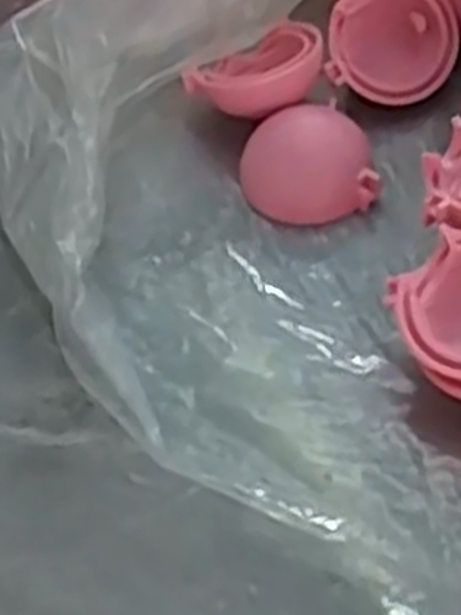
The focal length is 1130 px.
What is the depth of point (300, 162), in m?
0.240
